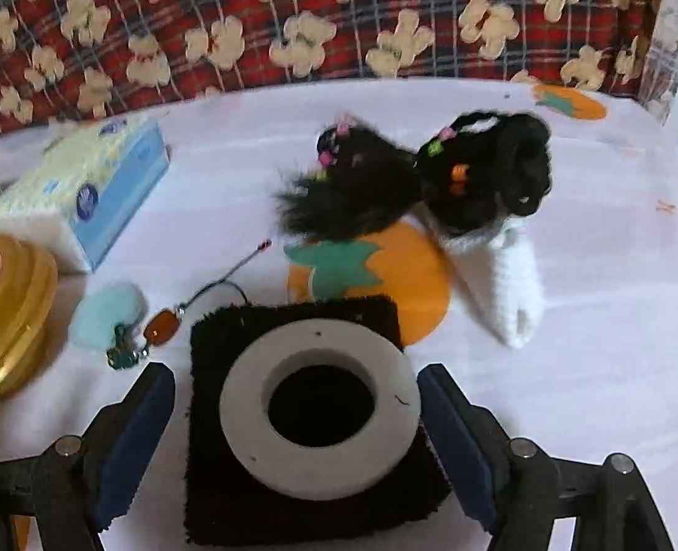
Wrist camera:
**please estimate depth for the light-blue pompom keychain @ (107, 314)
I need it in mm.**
157 millimeters

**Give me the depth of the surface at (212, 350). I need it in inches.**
5.6 inches

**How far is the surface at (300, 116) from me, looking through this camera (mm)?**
323 millimeters

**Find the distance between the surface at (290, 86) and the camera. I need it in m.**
0.383 meters

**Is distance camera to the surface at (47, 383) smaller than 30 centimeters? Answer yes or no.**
yes

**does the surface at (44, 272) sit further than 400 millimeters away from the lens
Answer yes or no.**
no

